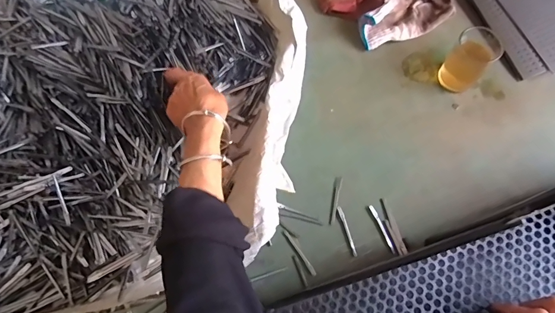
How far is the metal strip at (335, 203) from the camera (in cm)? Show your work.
Edges: (339, 176), (330, 225)
True size: about 6.7 cm
Apparent size = sqrt((339 - 330)^2 + (225 - 176)^2) = 50 px
Focal length: about 360 px
Depth = focal length * true size / apparent size = 360 * 6.7 / 50 = 48.2 cm
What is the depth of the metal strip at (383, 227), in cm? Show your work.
Edges: (369, 205), (396, 254)
True size: about 7.3 cm
Apparent size = sqrt((396 - 369)^2 + (254 - 205)^2) = 56 px
Depth = focal length * true size / apparent size = 360 * 7.3 / 56 = 46.9 cm
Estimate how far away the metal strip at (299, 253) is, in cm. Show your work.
Edges: (284, 229), (315, 275)
True size: about 7.2 cm
Apparent size = sqrt((315 - 284)^2 + (275 - 229)^2) = 55 px
Depth = focal length * true size / apparent size = 360 * 7.2 / 55 = 47.1 cm
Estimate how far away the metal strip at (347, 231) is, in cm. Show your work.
Edges: (337, 206), (357, 256)
True size: about 7.1 cm
Apparent size = sqrt((357 - 337)^2 + (256 - 206)^2) = 54 px
Depth = focal length * true size / apparent size = 360 * 7.1 / 54 = 47.3 cm
